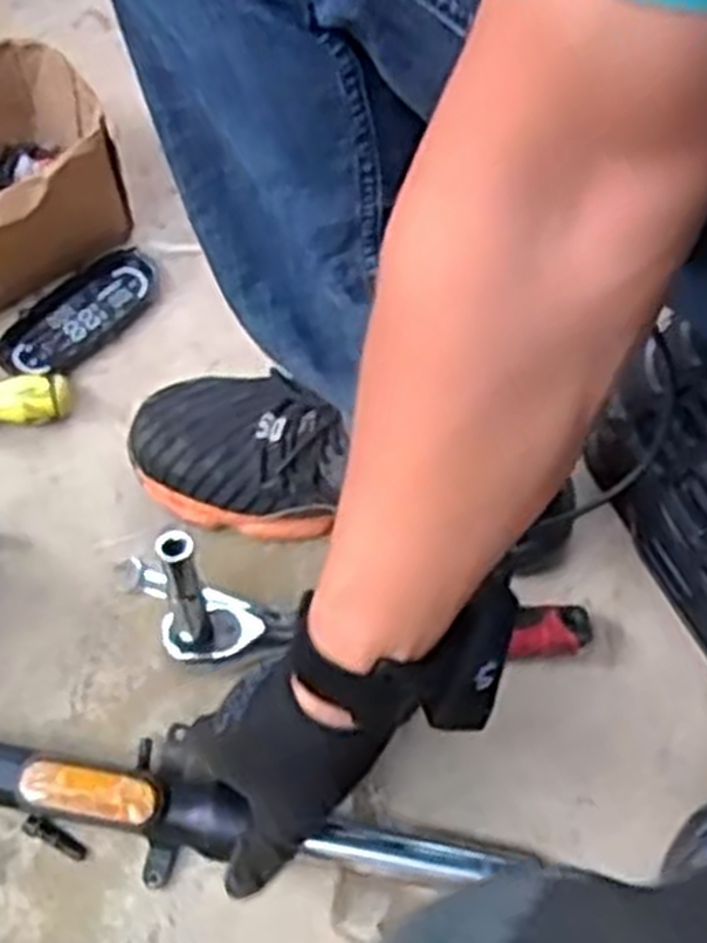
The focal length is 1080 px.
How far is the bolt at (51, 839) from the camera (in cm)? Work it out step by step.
Endpoints: (24, 819), (89, 855)
Physical size: about 4.1 cm
Size in the image = sqrt((89 - 24)^2 + (855 - 819)^2) = 74 px
Distance from the camera = focal length * physical size / size in the image = 1080 * 4.1 / 74 = 59.8 cm
